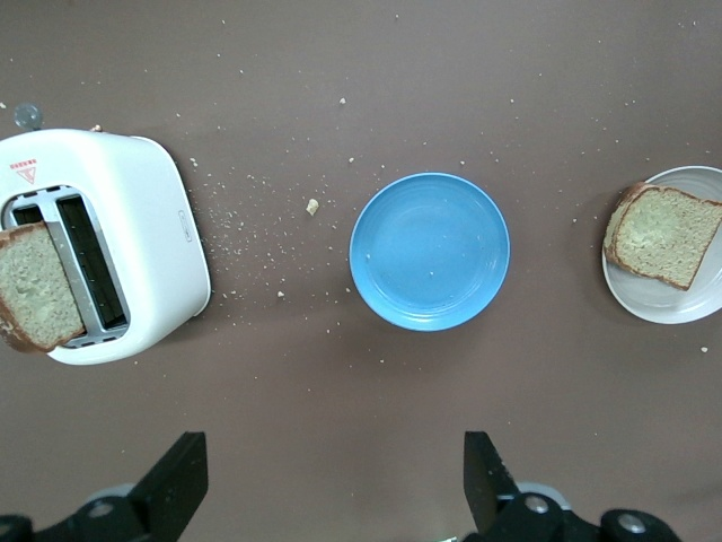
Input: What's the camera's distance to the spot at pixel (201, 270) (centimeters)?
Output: 53.8 cm, roughly.
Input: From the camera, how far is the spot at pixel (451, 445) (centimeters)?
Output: Somewhere near 62.5 cm.
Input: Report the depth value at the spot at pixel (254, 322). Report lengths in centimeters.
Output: The spot at pixel (254, 322) sits about 58.5 cm away.
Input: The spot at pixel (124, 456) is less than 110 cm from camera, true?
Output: yep
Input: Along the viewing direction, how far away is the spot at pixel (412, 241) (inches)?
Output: Approximately 21.8 in.
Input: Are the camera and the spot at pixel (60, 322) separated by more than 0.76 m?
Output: nope
